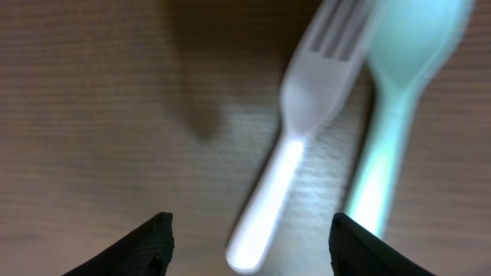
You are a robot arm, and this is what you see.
Operator: fingertips to the pale green spoon seen at (423,24), forward component along the gripper's axis only? (Unit: centimetres) Tell me briefly.
Robot: Around 3.4cm forward.
Operator: fingertips to the fork seen at (323,70), forward component along the gripper's axis only? (Unit: centimetres) Tell me briefly.
Robot: Around 3.8cm forward.
Operator: For the fingers to point straight at the fork seen at (323,70), how much horizontal and vertical travel is needed? (Unit: centimetres) Tell me briefly.
Robot: 3.3cm right and 5.2cm up in the gripper frame.
Operator: Does the pale green spoon seen at (423,24) lie left or right of the jaws? Tell me briefly.
Robot: Right, no doubt.
